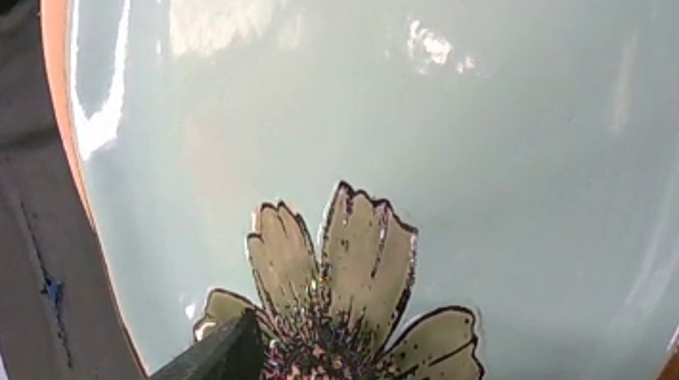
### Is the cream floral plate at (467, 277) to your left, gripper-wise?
No

